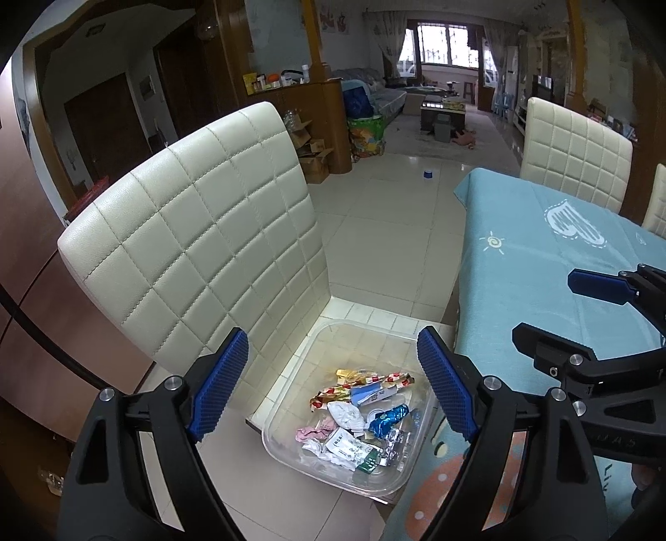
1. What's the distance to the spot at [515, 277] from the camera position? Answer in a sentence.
I'd estimate 28 cm.
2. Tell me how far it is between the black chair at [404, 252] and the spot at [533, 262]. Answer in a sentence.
I don't see the black chair anywhere in the frame.
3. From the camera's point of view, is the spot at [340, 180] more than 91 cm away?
yep
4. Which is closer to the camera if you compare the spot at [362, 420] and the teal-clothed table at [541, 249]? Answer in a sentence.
It looks like the teal-clothed table at [541, 249] is nearer.
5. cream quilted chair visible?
yep
